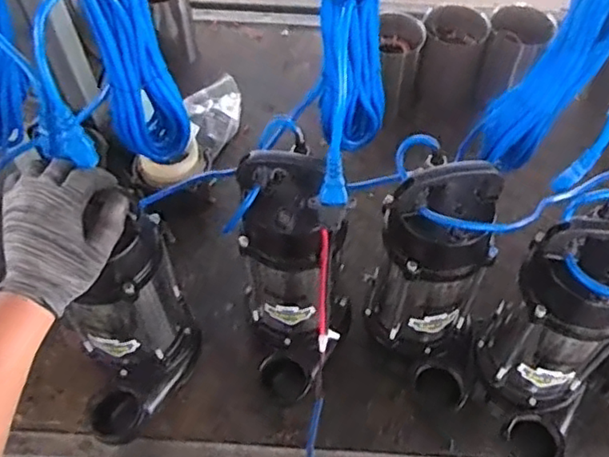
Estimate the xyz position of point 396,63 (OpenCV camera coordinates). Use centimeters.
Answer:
(16.7, -29.8, 112.9)

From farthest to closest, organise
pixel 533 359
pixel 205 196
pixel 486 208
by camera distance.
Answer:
pixel 205 196
pixel 533 359
pixel 486 208

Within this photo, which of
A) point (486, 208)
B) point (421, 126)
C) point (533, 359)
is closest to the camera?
point (486, 208)

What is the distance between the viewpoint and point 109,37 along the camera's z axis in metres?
0.60

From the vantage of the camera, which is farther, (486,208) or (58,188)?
(486,208)

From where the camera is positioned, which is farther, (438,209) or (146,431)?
(146,431)

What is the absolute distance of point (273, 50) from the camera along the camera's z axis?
4.409 feet

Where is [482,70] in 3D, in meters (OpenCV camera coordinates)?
(0.342, -0.302, 1.190)

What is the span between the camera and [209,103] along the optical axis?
120.9 cm

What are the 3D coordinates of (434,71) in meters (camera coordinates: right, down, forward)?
(0.251, -0.302, 1.198)

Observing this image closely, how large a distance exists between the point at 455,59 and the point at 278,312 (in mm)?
654

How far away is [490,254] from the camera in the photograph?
70.1cm

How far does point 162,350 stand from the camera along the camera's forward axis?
2.692ft

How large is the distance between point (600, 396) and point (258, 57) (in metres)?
0.92

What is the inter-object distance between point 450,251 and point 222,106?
0.69m

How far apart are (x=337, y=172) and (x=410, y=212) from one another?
0.414 ft

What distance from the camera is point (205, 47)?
134.2 centimetres

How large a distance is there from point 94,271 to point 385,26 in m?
0.78

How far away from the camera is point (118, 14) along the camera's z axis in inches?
23.30

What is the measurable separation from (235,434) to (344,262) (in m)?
0.33

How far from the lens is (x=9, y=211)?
609 millimetres

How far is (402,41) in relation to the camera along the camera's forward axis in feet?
3.92

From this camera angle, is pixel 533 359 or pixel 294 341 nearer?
pixel 533 359
